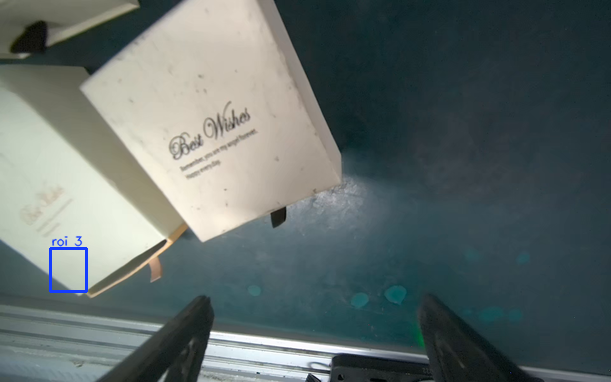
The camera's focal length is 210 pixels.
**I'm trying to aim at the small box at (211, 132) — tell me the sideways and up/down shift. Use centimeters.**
3.7cm left and 6.9cm up

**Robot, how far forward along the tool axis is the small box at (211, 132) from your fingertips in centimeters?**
1.8cm

